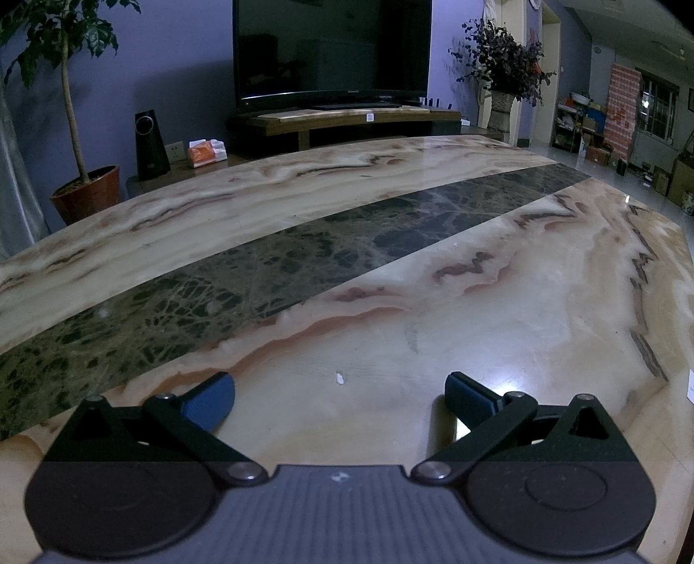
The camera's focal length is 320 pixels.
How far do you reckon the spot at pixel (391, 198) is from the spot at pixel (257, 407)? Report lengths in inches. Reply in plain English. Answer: A string stretched from the spot at pixel (391, 198) to the spot at pixel (257, 407) would measure 11.5 inches.
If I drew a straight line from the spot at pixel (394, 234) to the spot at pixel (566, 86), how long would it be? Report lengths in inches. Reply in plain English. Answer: A straight line from the spot at pixel (394, 234) to the spot at pixel (566, 86) would be 211.3 inches long.
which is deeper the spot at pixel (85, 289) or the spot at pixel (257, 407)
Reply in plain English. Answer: Of the spot at pixel (85, 289) and the spot at pixel (257, 407), the one with the larger depth is the spot at pixel (85, 289).
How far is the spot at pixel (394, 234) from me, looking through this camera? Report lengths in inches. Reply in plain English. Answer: The spot at pixel (394, 234) sits 11.5 inches from the camera.
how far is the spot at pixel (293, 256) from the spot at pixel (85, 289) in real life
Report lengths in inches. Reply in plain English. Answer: In the real scene, the spot at pixel (85, 289) and the spot at pixel (293, 256) are separated by 7.9 inches, point to point.
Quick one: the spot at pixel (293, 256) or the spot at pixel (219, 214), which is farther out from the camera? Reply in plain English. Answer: Depth comparison of the spot at pixel (219, 214) and the spot at pixel (293, 256): the farther is the spot at pixel (219, 214).
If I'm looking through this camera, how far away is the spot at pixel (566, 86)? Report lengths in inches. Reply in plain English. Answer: The depth of the spot at pixel (566, 86) is 122.4 inches.
